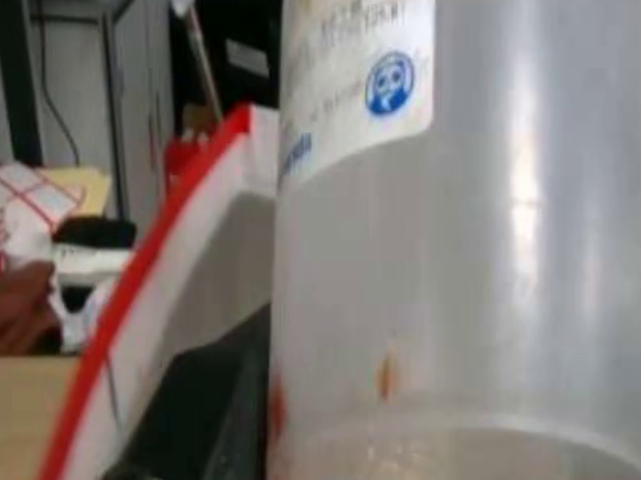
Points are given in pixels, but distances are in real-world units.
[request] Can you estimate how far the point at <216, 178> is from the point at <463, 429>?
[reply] 20.9 centimetres
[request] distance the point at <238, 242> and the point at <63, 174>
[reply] 103.3 centimetres
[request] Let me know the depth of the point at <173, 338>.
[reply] 22.1 centimetres
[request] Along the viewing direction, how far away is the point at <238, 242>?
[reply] 29.3 centimetres
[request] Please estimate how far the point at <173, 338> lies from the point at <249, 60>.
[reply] 222.6 centimetres
